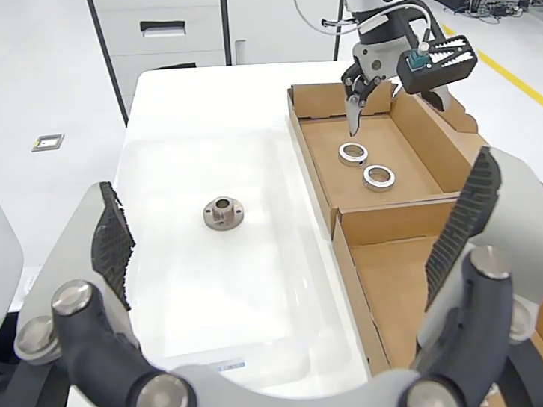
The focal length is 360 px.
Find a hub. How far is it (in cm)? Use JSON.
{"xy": [224, 213], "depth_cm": 48.7}
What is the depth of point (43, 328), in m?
0.07
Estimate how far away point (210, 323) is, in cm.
39.2
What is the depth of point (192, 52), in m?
1.14
